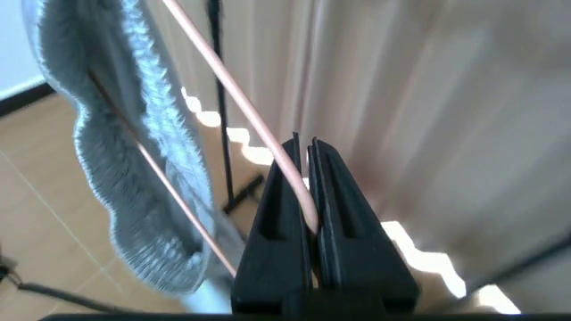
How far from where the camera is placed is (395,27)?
63.5 centimetres

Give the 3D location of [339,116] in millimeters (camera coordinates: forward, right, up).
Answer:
(889, 170, 137)

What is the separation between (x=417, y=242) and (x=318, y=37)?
782 millimetres

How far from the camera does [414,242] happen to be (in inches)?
40.96

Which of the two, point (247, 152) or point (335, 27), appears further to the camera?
point (247, 152)

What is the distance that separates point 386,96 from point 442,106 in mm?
136

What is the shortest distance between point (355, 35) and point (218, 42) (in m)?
0.438

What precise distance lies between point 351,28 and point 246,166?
2.438 feet

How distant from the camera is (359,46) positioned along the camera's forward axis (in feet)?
2.320

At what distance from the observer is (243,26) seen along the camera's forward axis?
33.38 inches

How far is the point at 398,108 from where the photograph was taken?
0.761 metres

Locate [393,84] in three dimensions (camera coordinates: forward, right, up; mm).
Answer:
(724, 273, 193)

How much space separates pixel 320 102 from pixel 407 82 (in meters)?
0.263

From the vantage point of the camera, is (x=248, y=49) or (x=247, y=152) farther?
(x=247, y=152)

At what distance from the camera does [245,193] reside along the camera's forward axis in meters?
1.216

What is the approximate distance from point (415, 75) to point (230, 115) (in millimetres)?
704

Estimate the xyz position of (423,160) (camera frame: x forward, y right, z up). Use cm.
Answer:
(81.6, 39.4, 0.2)

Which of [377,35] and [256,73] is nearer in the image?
[377,35]

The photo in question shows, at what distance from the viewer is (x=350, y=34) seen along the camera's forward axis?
69.7cm

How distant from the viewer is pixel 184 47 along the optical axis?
1.112 m

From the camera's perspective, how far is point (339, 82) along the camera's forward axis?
0.804m
